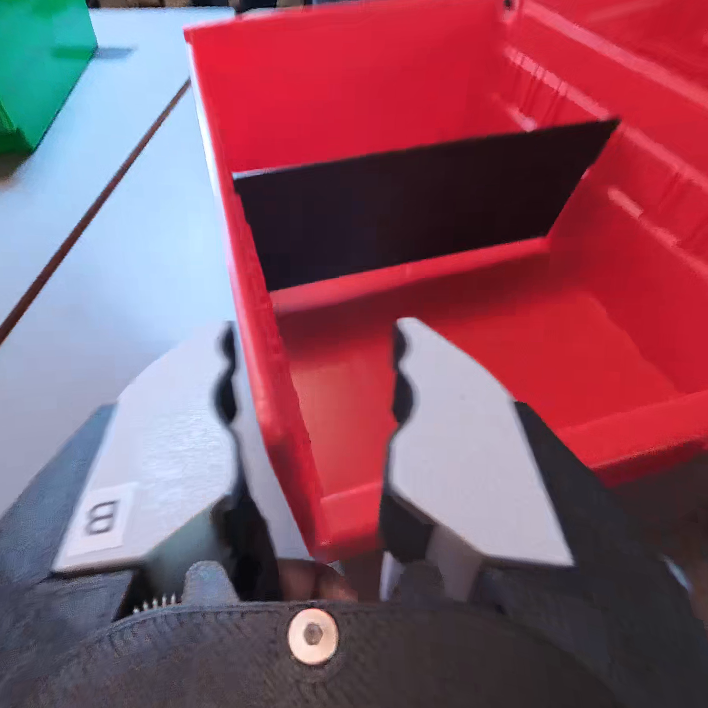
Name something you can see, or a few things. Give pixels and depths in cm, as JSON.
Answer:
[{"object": "black divider", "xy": [400, 207], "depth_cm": 21.8}]

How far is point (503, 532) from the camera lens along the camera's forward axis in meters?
0.070

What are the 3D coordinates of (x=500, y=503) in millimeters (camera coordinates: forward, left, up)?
(75, -25, -26)

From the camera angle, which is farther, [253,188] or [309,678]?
[253,188]

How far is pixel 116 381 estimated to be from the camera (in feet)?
0.689

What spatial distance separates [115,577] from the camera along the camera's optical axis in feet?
0.176

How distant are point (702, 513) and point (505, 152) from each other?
0.597ft

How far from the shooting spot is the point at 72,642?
48 mm

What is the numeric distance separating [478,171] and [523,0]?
0.149 m

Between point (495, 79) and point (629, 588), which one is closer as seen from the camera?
point (629, 588)

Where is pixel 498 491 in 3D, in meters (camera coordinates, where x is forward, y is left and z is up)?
(0.078, -0.026, -0.025)

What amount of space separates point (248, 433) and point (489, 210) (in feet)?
0.590

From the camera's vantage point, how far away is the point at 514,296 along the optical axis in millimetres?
253

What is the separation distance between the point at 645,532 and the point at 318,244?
0.195m

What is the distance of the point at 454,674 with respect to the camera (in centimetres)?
4.8

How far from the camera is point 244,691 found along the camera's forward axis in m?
0.044

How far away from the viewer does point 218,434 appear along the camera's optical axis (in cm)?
8.7

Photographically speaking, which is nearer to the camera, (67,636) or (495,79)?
(67,636)
